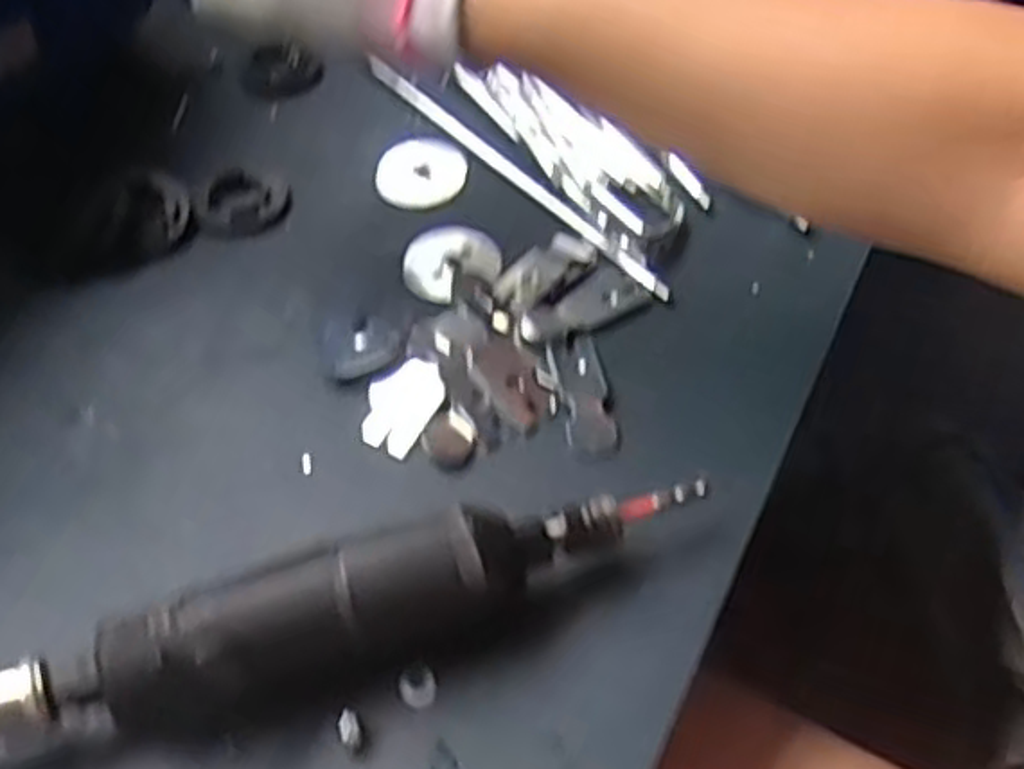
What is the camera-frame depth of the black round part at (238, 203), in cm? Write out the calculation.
Edges: (196, 203), (291, 203)
Actual span across the line of sight ~ 4.8 cm
Span in the image = 291 - 196 = 95 px
Focal length ~ 1010 px
Depth = focal length * actual span / span in the image = 1010 * 4.8 / 95 = 51.0 cm
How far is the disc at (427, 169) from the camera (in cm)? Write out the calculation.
Edges: (374, 174), (467, 174)
Actual span across the line of sight ~ 4.9 cm
Span in the image = 467 - 374 = 93 px
Depth = focal length * actual span / span in the image = 1010 * 4.9 / 93 = 53.2 cm
